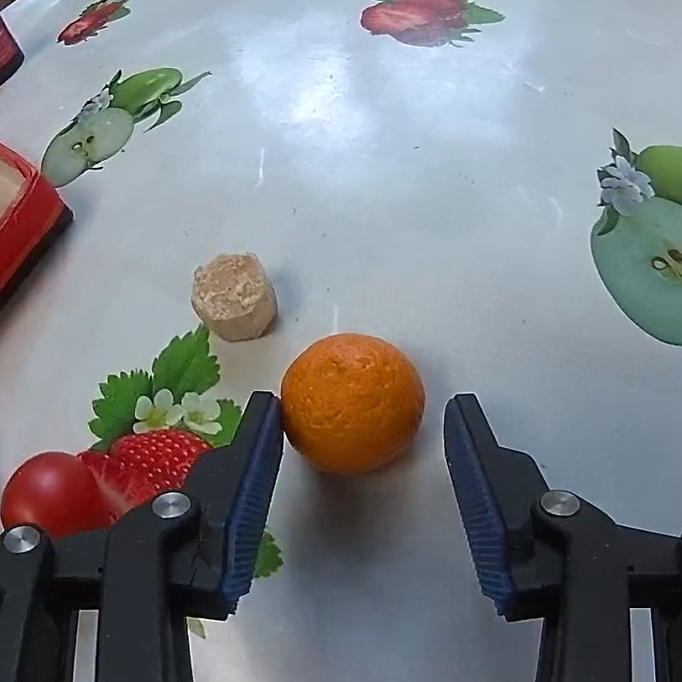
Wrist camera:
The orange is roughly 3 cm across.
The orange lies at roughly 11 cm from the camera.
